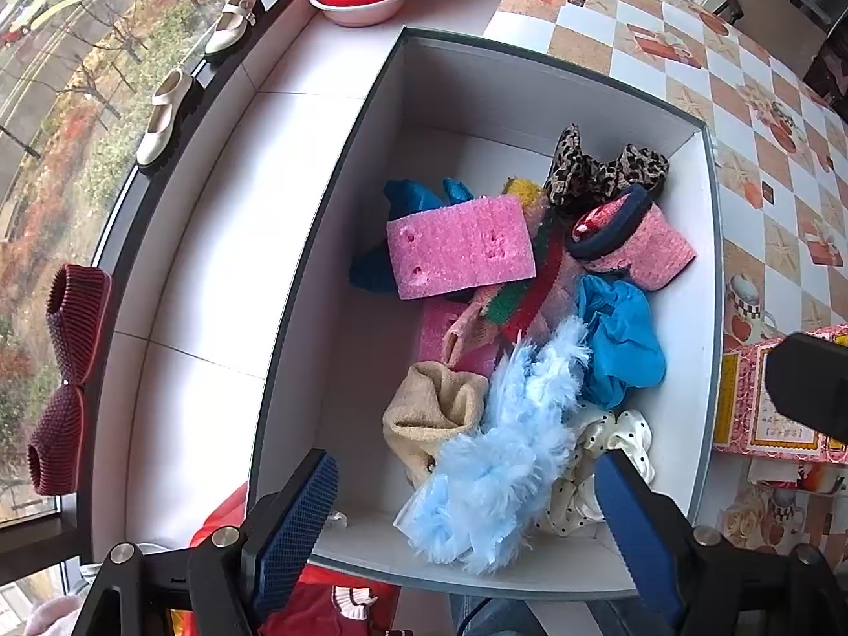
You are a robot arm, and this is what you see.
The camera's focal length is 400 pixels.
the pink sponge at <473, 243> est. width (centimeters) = 4.1
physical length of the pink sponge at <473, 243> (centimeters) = 6.9
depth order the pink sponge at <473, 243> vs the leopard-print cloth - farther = leopard-print cloth
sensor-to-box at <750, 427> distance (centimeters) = 20.4
